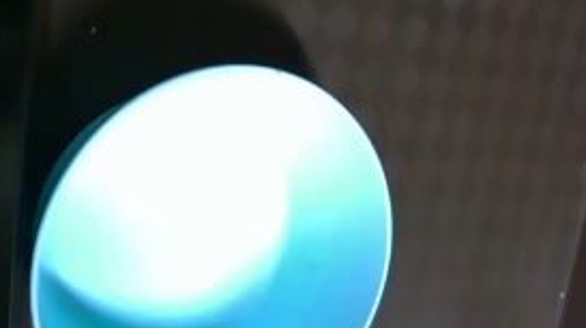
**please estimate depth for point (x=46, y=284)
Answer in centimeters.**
20.2 cm.

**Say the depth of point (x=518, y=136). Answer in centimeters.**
33.6 cm.

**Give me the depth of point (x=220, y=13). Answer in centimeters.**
24.2 cm.

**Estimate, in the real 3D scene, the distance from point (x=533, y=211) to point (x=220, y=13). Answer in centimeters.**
18.9 cm.

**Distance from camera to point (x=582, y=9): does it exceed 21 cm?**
Yes.

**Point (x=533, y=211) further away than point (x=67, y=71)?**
Yes.

